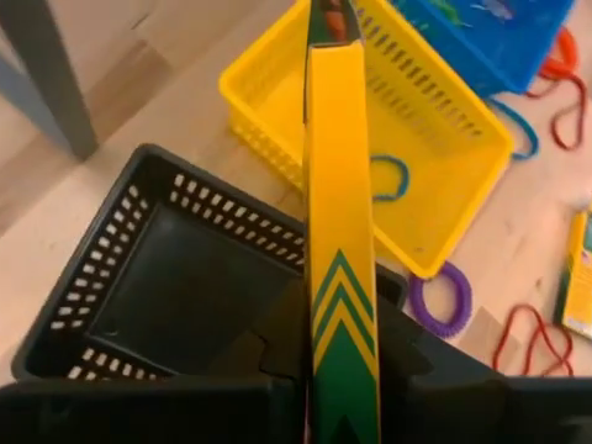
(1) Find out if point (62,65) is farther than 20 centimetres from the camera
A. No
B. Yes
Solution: A.
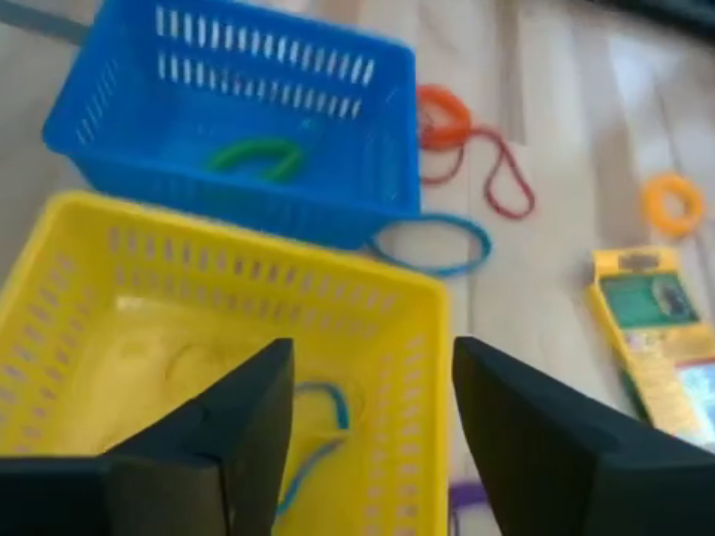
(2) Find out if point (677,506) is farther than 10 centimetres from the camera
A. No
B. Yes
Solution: A.
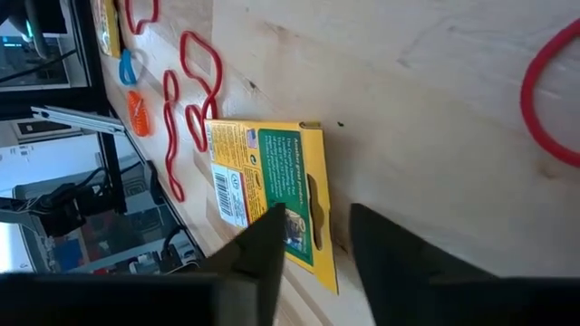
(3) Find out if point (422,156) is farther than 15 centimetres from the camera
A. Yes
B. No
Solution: B.
